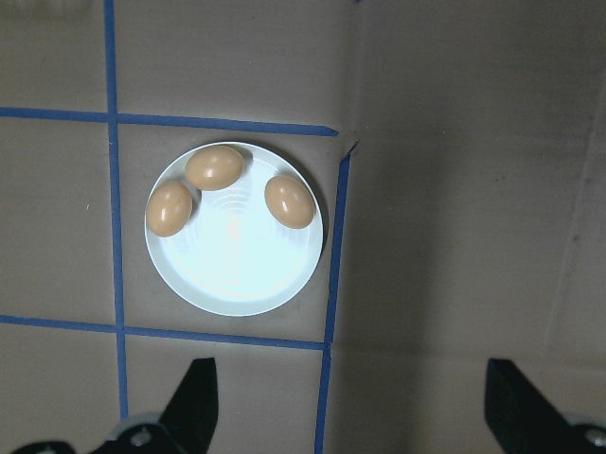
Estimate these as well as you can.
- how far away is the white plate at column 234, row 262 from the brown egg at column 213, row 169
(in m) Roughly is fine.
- Estimated: 0.11 metres.
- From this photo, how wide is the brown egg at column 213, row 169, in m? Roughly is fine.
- Around 0.05 metres across.
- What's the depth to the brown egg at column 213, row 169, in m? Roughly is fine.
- It's roughly 0.41 metres from the lens.
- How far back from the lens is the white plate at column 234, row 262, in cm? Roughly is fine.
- Around 47 centimetres.
